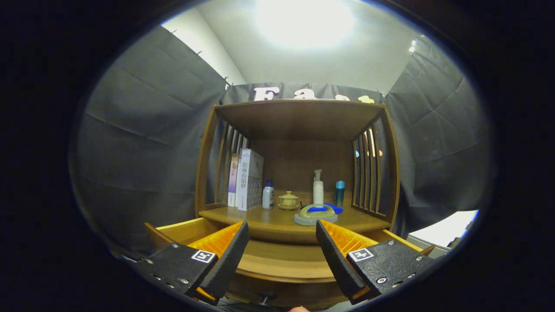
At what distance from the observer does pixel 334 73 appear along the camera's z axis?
1949 millimetres

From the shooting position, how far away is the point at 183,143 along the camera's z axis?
86.3 centimetres

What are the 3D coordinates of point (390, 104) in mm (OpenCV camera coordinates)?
(1206, -732, 1093)

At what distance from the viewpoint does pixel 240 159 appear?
534 mm

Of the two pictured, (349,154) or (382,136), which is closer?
(349,154)

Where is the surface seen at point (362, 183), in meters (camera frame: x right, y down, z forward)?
(0.326, 0.099, 0.503)

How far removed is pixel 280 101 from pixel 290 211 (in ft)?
1.439

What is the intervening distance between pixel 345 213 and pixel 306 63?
2.638 m

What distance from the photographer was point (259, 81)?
100.91 inches

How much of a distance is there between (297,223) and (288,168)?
0.365 m

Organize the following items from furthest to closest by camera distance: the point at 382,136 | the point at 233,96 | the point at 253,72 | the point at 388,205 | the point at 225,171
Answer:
the point at 253,72 > the point at 233,96 > the point at 382,136 > the point at 225,171 > the point at 388,205

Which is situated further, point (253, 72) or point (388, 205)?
point (253, 72)

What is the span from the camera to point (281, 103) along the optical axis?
386 mm

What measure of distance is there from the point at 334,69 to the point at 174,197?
9.653 feet

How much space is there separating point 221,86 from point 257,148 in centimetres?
128.3

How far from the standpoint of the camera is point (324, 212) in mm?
377

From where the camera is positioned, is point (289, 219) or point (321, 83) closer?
point (289, 219)

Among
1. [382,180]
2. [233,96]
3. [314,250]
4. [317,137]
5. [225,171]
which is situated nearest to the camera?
[314,250]

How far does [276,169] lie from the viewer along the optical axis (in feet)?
2.260

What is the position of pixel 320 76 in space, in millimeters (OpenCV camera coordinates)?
(721, -1817, 2128)

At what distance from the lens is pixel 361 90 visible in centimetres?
133.4

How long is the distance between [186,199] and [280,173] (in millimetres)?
730

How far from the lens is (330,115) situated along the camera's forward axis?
43.1cm
